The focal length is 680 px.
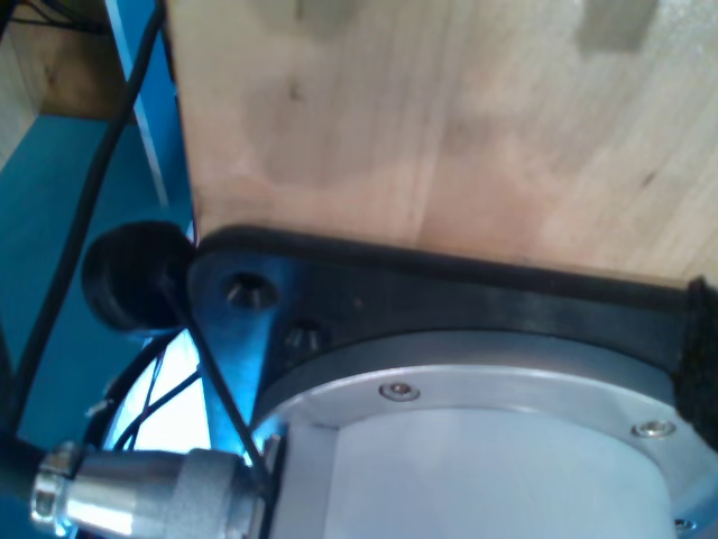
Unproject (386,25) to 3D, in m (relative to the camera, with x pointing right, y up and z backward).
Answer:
(0.004, 0.033, -0.091)

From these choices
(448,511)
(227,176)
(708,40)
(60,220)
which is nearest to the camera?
(708,40)

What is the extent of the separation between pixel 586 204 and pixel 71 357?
42.79 inches

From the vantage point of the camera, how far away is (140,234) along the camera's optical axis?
13.6 cm

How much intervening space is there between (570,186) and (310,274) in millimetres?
48

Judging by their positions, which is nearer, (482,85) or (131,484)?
(482,85)

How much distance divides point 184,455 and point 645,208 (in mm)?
107

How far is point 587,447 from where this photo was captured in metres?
0.143

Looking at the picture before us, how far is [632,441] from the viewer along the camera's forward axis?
140mm

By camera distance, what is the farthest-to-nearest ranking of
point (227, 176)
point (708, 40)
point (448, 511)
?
point (448, 511), point (227, 176), point (708, 40)

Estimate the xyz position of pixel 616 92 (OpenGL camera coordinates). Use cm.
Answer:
(3.6, 2.5, -9.5)

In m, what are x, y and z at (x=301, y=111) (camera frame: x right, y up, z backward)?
(-0.008, 0.024, -0.103)

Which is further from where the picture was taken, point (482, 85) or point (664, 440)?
point (664, 440)

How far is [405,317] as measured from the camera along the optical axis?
5.17 inches

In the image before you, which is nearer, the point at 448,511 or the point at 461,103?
the point at 461,103

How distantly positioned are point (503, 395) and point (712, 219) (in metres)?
0.049

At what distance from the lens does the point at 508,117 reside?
0.100 meters

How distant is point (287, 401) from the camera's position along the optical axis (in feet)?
0.482

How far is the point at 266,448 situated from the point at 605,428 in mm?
72

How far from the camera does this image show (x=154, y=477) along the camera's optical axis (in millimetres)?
146

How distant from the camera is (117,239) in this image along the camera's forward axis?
0.136 metres

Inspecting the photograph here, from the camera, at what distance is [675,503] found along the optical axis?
0.155m

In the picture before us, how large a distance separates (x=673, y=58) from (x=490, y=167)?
0.029 m
